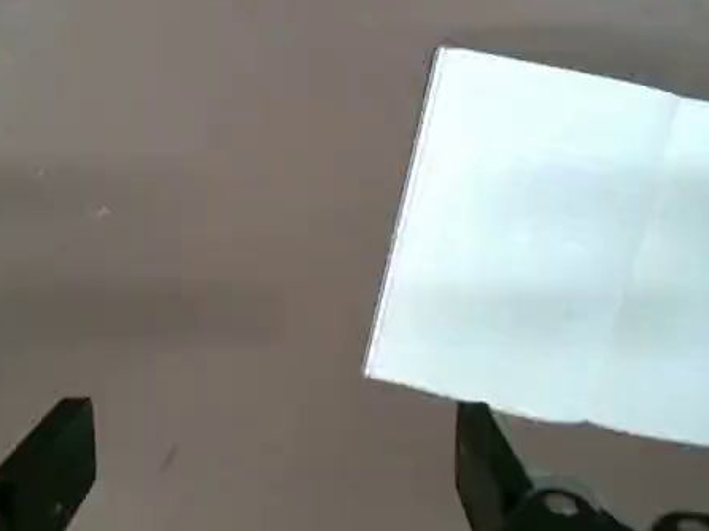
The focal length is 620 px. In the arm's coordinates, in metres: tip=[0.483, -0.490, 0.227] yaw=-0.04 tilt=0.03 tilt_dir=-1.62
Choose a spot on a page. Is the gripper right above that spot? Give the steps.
Page: pixel (528, 193)
Where the gripper would land: (304, 231)
Error right in the image ≈ 0.134 m
Error up in the image ≈ 0.025 m
Image right, in the arm's axes = (cos(yaw), sin(yaw)) = (cos(-0.04), sin(-0.04)) = (0.999, -0.040)
Image up, in the arm's axes = (-sin(yaw), cos(yaw)) = (0.040, 0.999)
Move = error right × image right + error up × image up = 0.134 × (0.999, -0.040) + 0.025 × (0.040, 0.999) = (0.135, 0.020) m
Target = tip + move = (0.483, -0.490) + (0.135, 0.020) = (0.618, -0.470) m
Distance to move = √(0.135² + 0.020²) = 0.136 m
Lined up (within 0.02 m)? 0.136 ≥ 0.02, so no
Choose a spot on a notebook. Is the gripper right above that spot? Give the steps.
Notebook: pixel (603, 263)
Where the gripper would land: (304, 231)
Error right in the image ≈ 0.183 m
Error up in the image ≈ -0.018 m
Image right, in the arm's axes = (cos(yaw), sin(yaw)) = (cos(-0.04), sin(-0.04)) = (0.999, -0.040)
Image up, in the arm's axes = (-sin(yaw), cos(yaw)) = (0.040, 0.999)
Move = error right × image right + error up × image up = 0.183 × (0.999, -0.040) + (-0.018) × (0.040, 0.999) = (0.182, -0.025) m
Target = tip + move = (0.483, -0.490) + (0.182, -0.025) = (0.665, -0.515) m
Distance to move = √(0.182² + (-0.025)²) = 0.184 m
Lined up (within 0.02 m)? 0.184 ≥ 0.02, so no
